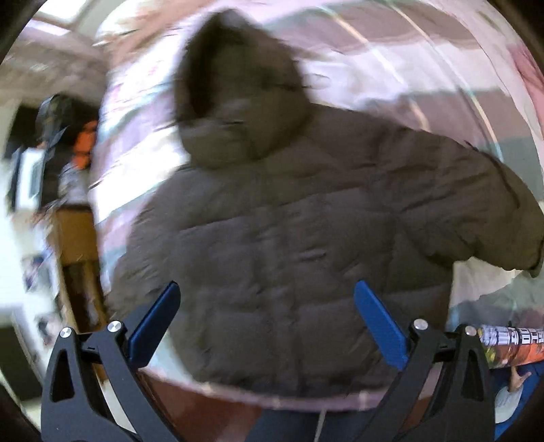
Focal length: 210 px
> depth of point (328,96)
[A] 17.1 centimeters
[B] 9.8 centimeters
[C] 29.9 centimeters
[C] 29.9 centimeters
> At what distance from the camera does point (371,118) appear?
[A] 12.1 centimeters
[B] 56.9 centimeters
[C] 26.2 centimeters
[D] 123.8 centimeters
[C] 26.2 centimeters
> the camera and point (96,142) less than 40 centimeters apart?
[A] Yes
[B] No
[B] No
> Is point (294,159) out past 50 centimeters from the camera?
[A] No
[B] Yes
[A] No
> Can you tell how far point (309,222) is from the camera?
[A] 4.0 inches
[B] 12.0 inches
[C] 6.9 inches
[B] 12.0 inches
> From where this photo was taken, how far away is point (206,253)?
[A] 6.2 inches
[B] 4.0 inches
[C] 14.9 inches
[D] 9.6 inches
[C] 14.9 inches
